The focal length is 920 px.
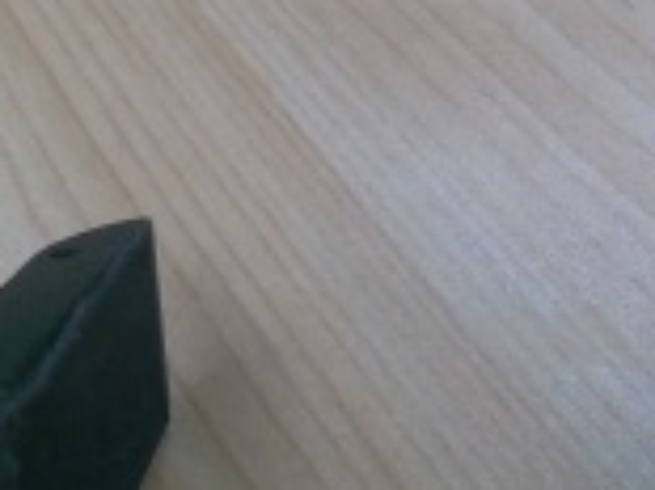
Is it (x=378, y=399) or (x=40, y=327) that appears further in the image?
(x=378, y=399)

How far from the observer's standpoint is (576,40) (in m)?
0.13

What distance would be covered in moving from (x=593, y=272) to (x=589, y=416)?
0.059ft

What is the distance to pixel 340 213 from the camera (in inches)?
4.57

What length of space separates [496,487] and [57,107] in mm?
76

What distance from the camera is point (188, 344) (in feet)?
0.36

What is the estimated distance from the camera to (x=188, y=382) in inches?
4.23

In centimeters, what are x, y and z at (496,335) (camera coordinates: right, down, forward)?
(2.0, 1.1, 10.7)

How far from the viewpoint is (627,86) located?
121 millimetres

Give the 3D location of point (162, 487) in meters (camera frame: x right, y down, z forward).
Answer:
(-0.017, 0.026, 0.102)

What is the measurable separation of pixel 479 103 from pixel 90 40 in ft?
0.18

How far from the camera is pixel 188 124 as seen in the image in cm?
12.4

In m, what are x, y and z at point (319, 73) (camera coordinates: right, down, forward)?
(-0.001, -0.024, 0.126)

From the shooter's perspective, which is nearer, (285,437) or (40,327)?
(40,327)

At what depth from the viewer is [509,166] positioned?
117 millimetres

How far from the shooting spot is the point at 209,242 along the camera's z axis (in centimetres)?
11.6

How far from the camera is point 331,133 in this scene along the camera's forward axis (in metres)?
0.12

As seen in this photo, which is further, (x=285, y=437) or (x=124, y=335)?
(x=285, y=437)

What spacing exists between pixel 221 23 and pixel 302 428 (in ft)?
0.20

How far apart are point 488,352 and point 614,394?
15 mm
